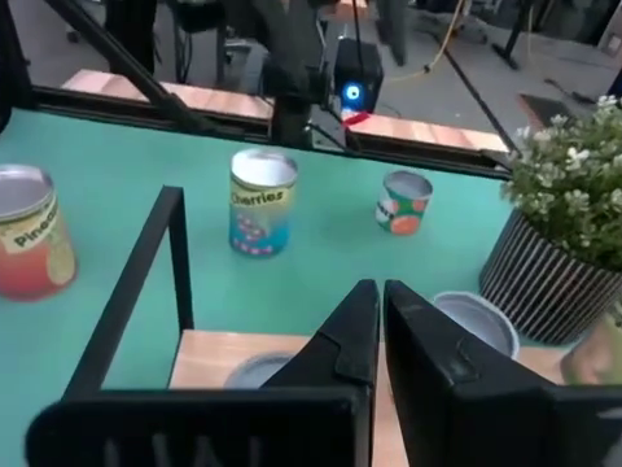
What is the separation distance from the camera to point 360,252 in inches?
19.32

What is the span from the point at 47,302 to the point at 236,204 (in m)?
0.18

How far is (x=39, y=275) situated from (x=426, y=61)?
377.3 centimetres

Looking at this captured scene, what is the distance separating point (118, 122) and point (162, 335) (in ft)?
1.19

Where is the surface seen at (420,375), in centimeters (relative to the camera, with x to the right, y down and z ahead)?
(1.9, 2.4, 7.0)

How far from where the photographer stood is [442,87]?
10.487 ft

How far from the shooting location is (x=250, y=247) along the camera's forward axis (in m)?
0.45

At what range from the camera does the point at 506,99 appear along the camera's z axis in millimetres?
3141

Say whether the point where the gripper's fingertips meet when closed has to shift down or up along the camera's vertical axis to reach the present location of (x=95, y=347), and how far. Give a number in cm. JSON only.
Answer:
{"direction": "down", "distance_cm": 2.5}

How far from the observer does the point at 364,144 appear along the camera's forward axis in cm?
66.2

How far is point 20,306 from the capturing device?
384 millimetres

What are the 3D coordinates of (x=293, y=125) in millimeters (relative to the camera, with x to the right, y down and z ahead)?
(-23, -154, 606)

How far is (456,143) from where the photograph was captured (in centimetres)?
71.9

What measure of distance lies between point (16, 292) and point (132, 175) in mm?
197

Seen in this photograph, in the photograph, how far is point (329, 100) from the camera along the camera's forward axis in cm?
63.5

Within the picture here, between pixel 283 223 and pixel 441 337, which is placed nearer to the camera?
pixel 441 337

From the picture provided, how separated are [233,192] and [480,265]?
0.987ft

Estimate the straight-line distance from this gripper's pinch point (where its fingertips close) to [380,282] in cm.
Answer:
35.8

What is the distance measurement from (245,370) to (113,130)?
464mm

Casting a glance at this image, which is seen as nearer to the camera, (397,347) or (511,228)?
(397,347)

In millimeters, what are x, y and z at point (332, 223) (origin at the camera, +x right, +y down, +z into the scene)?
(28, -12, 521)

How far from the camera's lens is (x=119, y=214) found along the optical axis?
1.582 feet

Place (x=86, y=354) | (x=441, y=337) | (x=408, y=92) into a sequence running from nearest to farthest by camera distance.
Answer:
(x=441, y=337)
(x=86, y=354)
(x=408, y=92)

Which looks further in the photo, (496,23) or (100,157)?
(496,23)

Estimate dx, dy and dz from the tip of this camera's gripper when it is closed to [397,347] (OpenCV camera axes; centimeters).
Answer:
(-0.3, 0.5, -2.3)

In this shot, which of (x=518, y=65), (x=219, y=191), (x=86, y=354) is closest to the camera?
(x=86, y=354)

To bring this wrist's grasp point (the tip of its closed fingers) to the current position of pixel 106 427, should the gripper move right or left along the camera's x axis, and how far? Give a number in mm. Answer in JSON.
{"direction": "left", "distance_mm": 37}
